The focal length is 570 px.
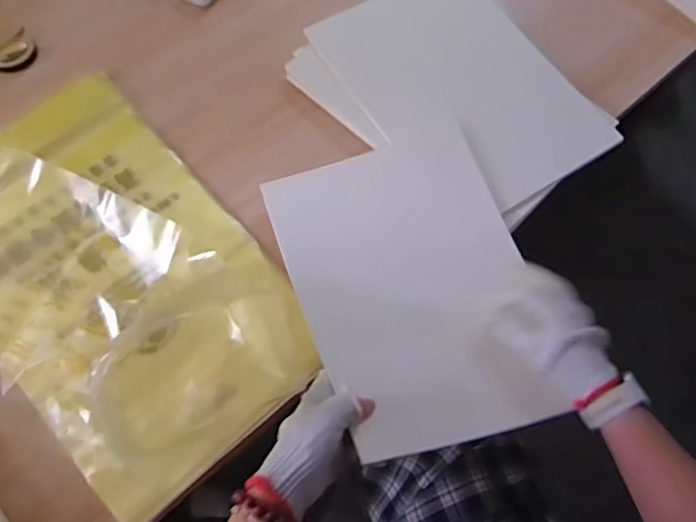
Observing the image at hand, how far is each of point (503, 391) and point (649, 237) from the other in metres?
1.165

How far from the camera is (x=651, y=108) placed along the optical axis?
5.020 ft

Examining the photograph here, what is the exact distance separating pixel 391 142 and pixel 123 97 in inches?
14.34

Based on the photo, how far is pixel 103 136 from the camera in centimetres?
75.4

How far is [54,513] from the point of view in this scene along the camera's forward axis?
0.583m

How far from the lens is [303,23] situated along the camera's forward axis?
0.845 m

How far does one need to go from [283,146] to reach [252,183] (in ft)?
0.223

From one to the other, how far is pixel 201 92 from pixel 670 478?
2.311 ft

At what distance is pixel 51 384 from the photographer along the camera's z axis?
62.6cm

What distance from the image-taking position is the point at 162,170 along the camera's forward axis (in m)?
0.734

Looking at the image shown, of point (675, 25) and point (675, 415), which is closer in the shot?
point (675, 25)

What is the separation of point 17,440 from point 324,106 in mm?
526

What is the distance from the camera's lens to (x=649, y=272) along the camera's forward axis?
1.491 m

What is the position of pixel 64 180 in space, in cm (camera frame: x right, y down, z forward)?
(-34.4, -9.8, 71.5)

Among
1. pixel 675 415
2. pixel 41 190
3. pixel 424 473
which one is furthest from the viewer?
pixel 675 415

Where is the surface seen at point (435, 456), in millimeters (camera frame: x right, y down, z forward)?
(101, 224, 645)

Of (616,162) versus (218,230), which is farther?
(616,162)

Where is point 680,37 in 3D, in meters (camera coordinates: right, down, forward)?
(0.486, -0.328, 0.798)

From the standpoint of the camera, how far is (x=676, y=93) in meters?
1.592

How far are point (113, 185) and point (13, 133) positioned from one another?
0.146m

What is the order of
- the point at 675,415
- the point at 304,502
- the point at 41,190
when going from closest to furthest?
the point at 304,502 → the point at 41,190 → the point at 675,415

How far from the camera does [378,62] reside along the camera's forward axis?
762mm

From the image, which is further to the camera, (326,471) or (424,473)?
(424,473)
